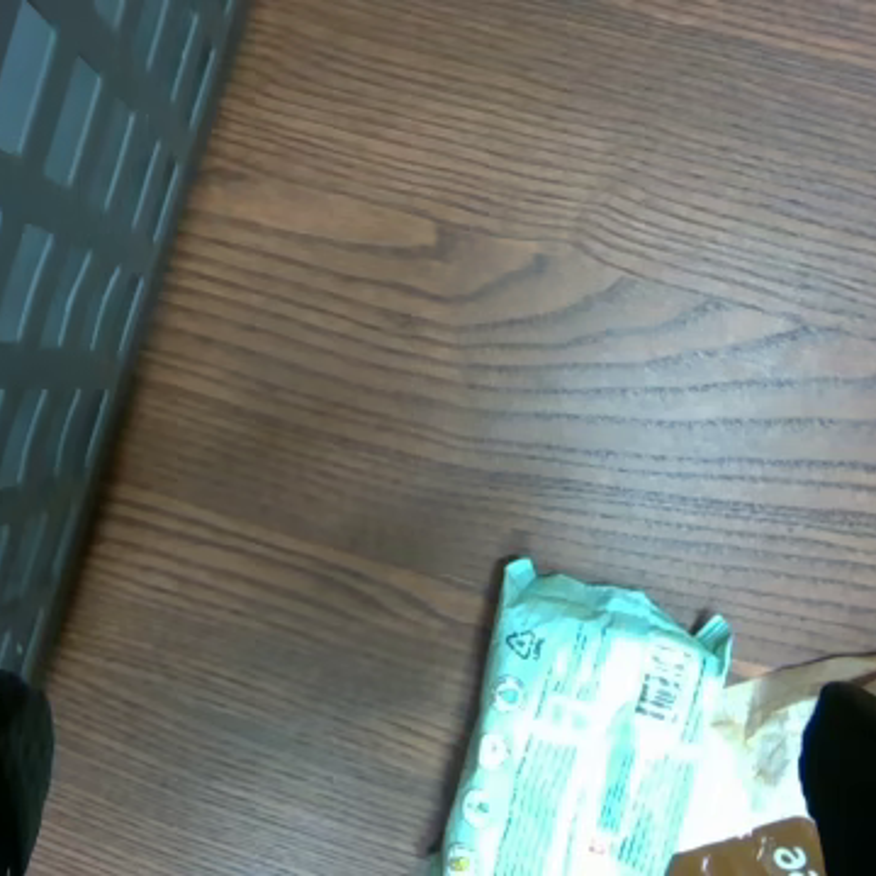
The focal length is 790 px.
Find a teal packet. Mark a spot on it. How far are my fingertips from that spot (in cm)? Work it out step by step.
Where the fingertips would meet: at (405, 719), depth ~ 9.5 cm
Teal packet: at (602, 682), depth ~ 25.7 cm
Ahead = object depth - fingertip depth = 25.7 - 9.5 = 16.2 cm
Right of the fingertips ~ 6.2 cm
Down from the fingertips ~ 4.5 cm
Distance = sqrt(ahead**2 + right**2 + down**2) = sqrt(16.2**2 + 6.2**2 + 4.5**2) = 17.9 cm
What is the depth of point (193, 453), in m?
0.29
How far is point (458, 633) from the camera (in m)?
0.28
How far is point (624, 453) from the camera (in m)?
0.28
